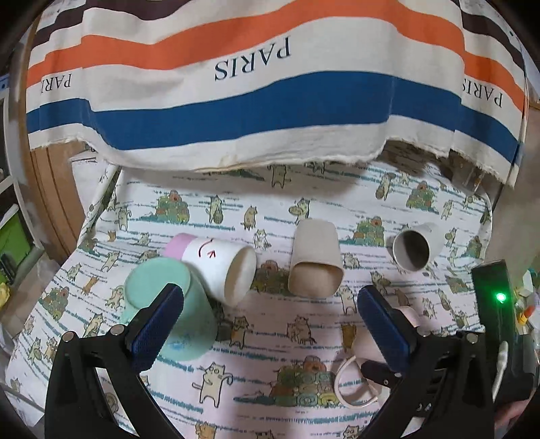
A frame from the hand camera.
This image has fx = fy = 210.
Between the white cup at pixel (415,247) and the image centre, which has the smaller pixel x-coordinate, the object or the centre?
The centre.

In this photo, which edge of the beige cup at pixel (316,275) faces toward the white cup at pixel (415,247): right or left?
Right.

